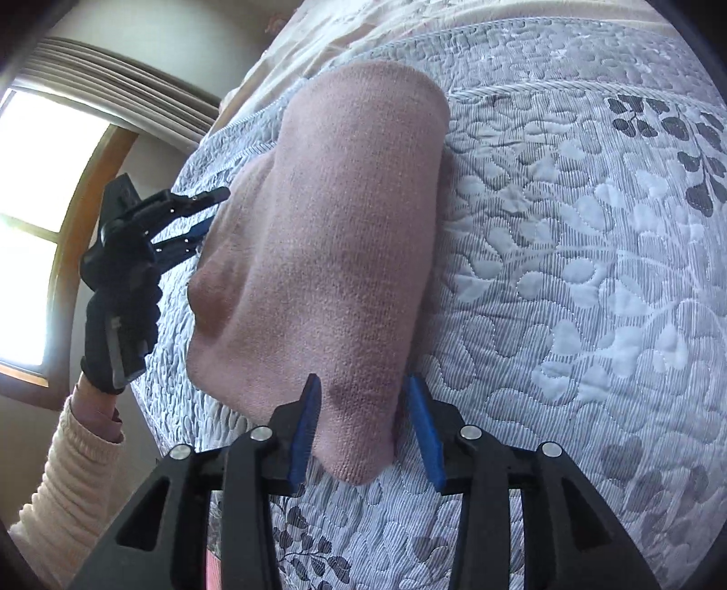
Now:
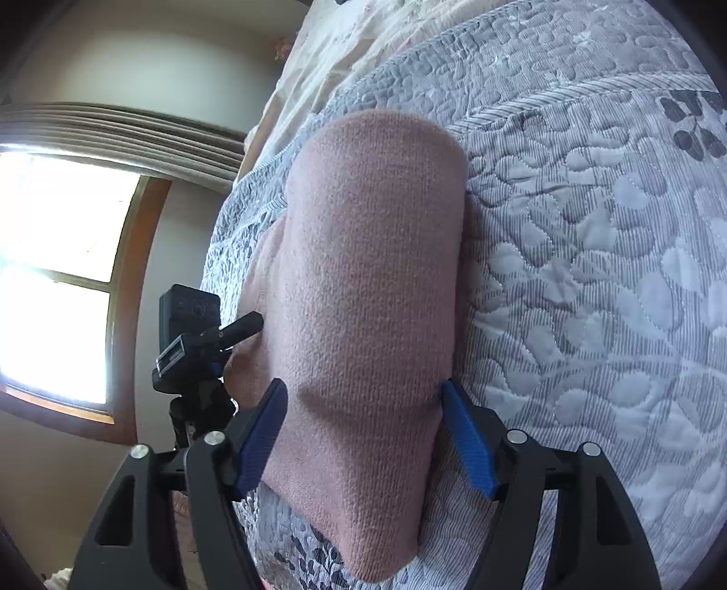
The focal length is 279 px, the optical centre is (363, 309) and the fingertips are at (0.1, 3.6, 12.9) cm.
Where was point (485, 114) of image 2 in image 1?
[465, 92]
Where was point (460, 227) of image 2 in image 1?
[439, 160]
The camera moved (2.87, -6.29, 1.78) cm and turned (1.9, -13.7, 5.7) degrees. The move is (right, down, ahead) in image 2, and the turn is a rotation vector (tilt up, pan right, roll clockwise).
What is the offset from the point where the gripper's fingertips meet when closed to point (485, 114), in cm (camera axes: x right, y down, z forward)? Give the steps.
Same point in image 1: (465, 92)
Lens distortion: too large to triangulate
Estimated depth: about 15.9 cm
Right of the camera: about 9.3 cm
Down from the camera: about -14.9 cm
From the fingertips = (right, down, depth) - fingertips = (9.3, -14.9, 15.9) - (0.1, 3.6, 12.9) = (9.2, -18.5, 3.0) cm
Would closing now pinch that exact spot? no
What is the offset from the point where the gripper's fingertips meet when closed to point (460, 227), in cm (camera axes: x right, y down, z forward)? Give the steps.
Same point in image 1: (439, 160)
Lens distortion: too large to triangulate
Estimated depth: about 14.1 cm
Right of the camera: about 5.3 cm
Down from the camera: about -4.4 cm
From the fingertips = (right, down, depth) - fingertips = (5.3, -4.4, 14.1) - (0.1, 3.6, 12.9) = (5.2, -8.0, 1.2) cm
Would closing now pinch that exact spot? no
